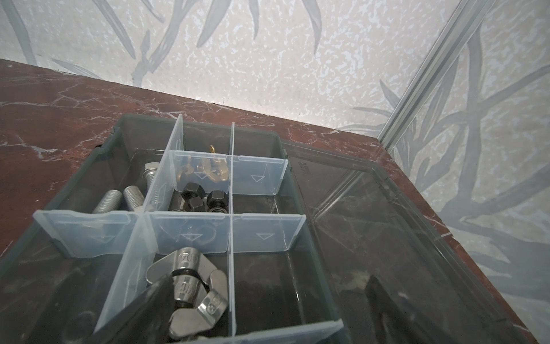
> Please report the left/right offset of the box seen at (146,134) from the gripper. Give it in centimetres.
left: 16.1 centimetres
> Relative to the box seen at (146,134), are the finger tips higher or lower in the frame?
lower
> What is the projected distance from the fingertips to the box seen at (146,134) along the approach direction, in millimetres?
180 millimetres
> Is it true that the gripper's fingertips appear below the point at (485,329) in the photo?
no
